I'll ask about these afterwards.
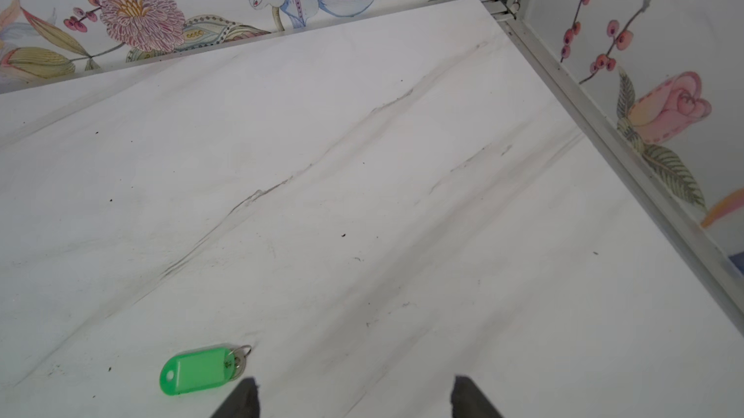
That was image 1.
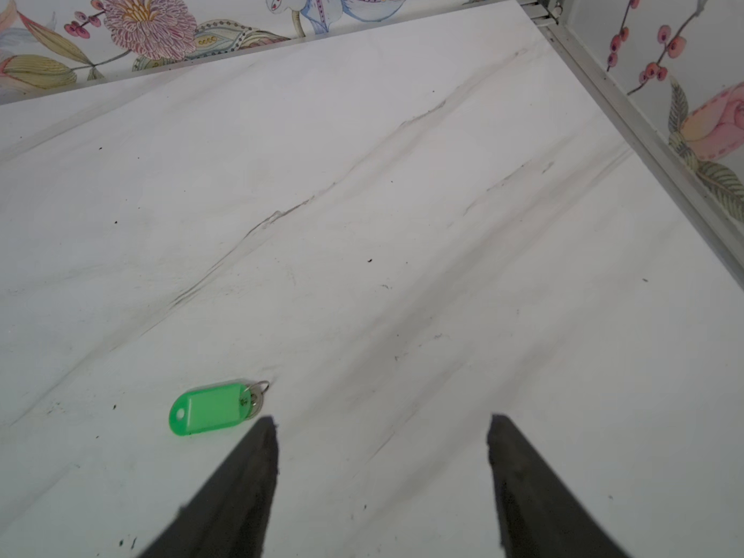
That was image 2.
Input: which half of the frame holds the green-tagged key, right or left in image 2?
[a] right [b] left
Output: b
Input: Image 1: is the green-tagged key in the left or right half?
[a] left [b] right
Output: a
